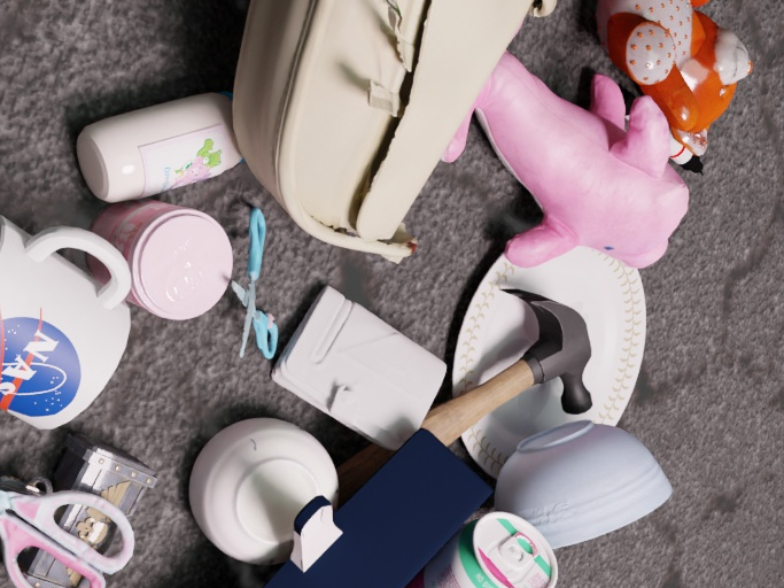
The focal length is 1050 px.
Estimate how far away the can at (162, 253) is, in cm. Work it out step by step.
Opposite edges: (93, 232), (226, 233)
True size across the line of sight ≈ 8.2 cm
Apparent size = √((226 - 93)² + (233 - 232)²) = 133 px
Depth = focal length · true size / apparent size = 1050 · 8.2 / 133 = 64.7 cm
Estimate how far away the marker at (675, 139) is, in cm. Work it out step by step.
Opposite edges: (621, 122), (702, 162)
True size across the line of sight ≈ 8.2 cm
Apparent size = √((702 - 621)² + (162 - 122)²) = 90 px
Depth = focal length · true size / apparent size = 1050 · 8.2 / 90 = 95.7 cm
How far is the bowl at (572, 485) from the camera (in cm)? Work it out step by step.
Opposite edges: (495, 509), (649, 450)
True size across the line of sight ≈ 13.7 cm
Apparent size = √((649 - 495)² + (509 - 450)²) = 165 px
Depth = focal length · true size / apparent size = 1050 · 13.7 / 165 = 87.2 cm
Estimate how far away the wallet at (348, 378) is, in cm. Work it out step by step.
Opposite edges: (295, 329), (427, 413)
True size across the line of sight ≈ 11.4 cm
Apparent size = √((427 - 295)² + (413 - 329)²) = 156 px
Depth = focal length · true size / apparent size = 1050 · 11.4 / 156 = 76.7 cm
